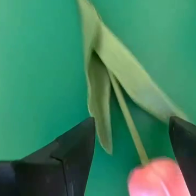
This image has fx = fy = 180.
Compute the x-y correction (end-effector frame, no approach) needed to point the gripper at the bud at <158, 177>. -> Needs 17 mm to the right and 27 mm down to point at the bud at <158, 177>.
distance from fingertips to the stem at <129, 124>? -> That's about 6 mm.
